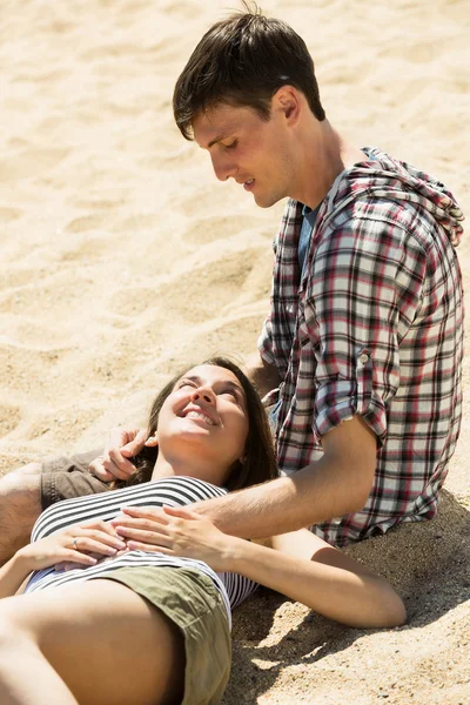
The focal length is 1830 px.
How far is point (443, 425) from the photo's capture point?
16.7ft

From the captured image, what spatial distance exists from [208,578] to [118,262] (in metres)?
4.76

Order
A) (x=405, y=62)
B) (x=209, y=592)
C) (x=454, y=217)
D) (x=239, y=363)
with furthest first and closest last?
(x=405, y=62), (x=239, y=363), (x=454, y=217), (x=209, y=592)

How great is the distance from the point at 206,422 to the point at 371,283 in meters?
0.90

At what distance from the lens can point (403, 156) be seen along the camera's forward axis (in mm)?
9588

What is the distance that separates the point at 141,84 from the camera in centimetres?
1190

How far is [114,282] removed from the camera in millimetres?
8561

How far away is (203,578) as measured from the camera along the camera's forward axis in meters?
4.16

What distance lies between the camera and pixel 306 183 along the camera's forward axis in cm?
512

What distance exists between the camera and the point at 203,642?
12.9 ft

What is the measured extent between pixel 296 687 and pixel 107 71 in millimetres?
8522

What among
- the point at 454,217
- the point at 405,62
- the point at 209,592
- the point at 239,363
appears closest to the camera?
the point at 209,592

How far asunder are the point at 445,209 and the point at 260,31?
69cm

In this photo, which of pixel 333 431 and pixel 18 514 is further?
pixel 18 514

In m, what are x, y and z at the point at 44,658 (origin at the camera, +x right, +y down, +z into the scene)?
(-0.37, 0.59, 3.54)

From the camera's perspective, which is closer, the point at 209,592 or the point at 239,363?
the point at 209,592

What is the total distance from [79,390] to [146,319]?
2.67ft

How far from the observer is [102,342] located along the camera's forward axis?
7751mm

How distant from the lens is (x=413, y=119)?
10289 mm

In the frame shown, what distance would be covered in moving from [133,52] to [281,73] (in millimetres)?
7797

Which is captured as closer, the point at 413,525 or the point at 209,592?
the point at 209,592

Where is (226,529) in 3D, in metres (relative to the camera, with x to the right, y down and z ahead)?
(-0.02, 0.43, 4.50)

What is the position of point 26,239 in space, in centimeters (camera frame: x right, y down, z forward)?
(-105, -57, 921)
